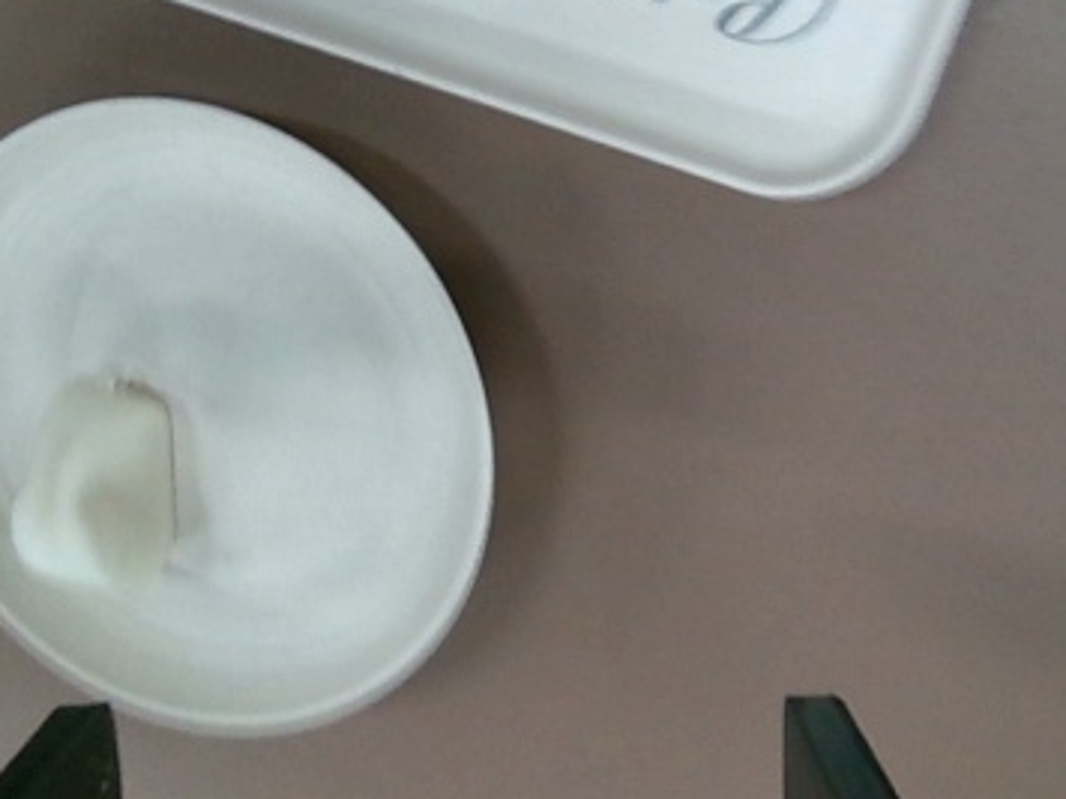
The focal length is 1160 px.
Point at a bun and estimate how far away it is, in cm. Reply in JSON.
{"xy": [106, 489], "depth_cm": 35.0}
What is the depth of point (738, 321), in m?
0.322
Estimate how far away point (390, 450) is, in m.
0.352
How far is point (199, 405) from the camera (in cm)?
36.7
